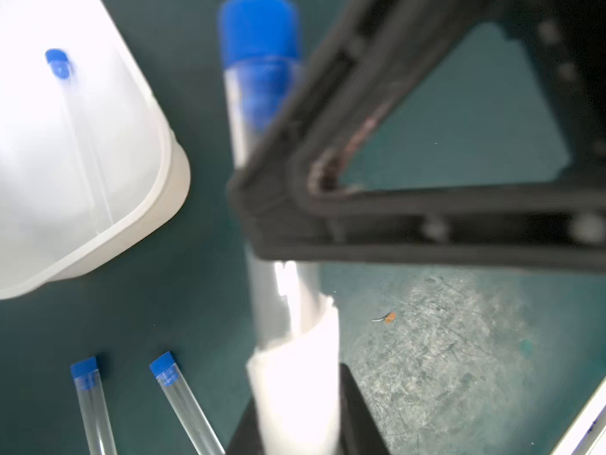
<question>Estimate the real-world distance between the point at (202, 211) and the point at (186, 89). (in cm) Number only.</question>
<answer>10.3</answer>
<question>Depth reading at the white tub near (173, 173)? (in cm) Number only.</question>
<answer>19.2</answer>
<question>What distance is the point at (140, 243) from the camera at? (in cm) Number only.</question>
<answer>24.1</answer>
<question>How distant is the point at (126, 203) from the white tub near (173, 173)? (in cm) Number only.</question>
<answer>8.2</answer>
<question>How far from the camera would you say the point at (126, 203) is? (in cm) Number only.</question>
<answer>24.4</answer>
